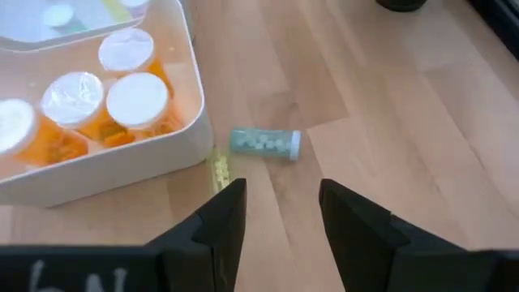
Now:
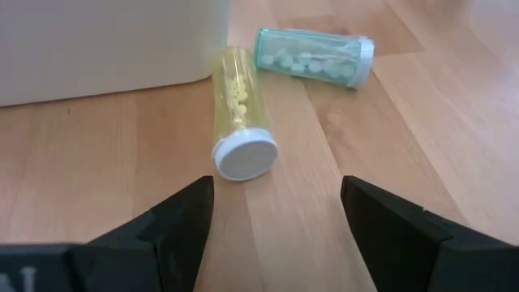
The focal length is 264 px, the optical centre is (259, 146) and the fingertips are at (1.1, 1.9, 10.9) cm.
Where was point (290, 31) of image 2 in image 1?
[249, 129]
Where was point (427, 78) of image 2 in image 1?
[346, 141]
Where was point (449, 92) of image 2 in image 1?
[359, 152]
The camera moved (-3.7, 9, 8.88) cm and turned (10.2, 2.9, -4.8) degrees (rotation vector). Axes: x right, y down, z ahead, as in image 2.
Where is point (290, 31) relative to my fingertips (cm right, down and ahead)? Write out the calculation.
In image 1: (249, 129)
Lens distortion: small
Corrected for the turn = (249, 129) rotated by (-10.2, -2.9, 4.8) degrees = (235, 175)
Disparity in y = 175 - 31 = 144 px
Pixels from centre = 175 - 146 = 29 px
Depth = (focal length * move down - pixels from centre * move ahead) / disparity = (264 * 9 - 29 * 8.88) / 144 = (2376 - 257.52) / 144 = 2118.48 / 144 = 14.7 cm
Right of the camera = (x - centre x) * depth / focal length = (290 - 259) * 14.7 / 264 = 1.7 cm
Down from the camera = (y - centre y) * depth / focal length = (31 - 146) * 14.7 / 264 = -6.4 cm
Offset = (right, down, depth) - fingertips = (1.7, -6.4, 14.7) - (1.1, 1.9, 10.9) = (0.6, -8.3, 3.8) cm
Would closing now pinch that exact spot? no
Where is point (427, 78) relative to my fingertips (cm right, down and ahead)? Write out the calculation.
In image 1: (346, 141)
Lens distortion: small
Corrected for the turn = (346, 141) rotated by (-10.2, -2.9, 4.8) degrees = (331, 195)
Disparity in y = 195 - 78 = 117 px
Pixels from centre = 195 - 146 = 49 px
Depth = (focal length * move down - pixels from centre * move ahead) / disparity = (264 * 9 - 49 * 8.88) / 117 = (2376 - 435.12) / 117 = 1940.88 / 117 = 16.6 cm
Right of the camera: about 10.7 cm
Down from the camera: about -4.4 cm
Offset = (right, down, depth) - fingertips = (10.7, -4.4, 16.6) - (1.1, 1.9, 10.9) = (9.6, -6.3, 5.7) cm
Would closing now pinch that exact spot? no
